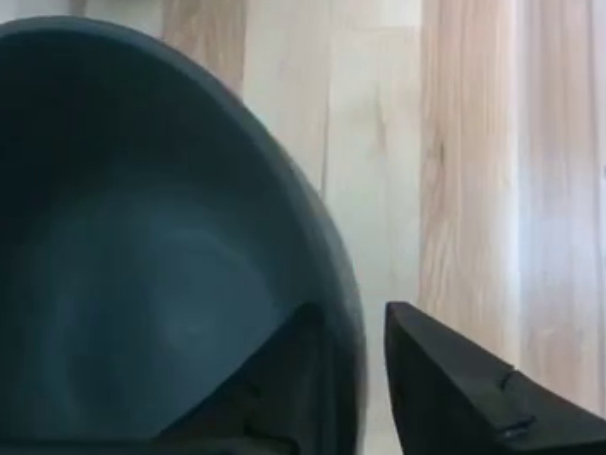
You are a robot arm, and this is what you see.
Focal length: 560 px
<question>Which side of the fingers is the black bowl near <59, 293> on, and how far over in centimeters?</question>
<answer>left: 8.1</answer>
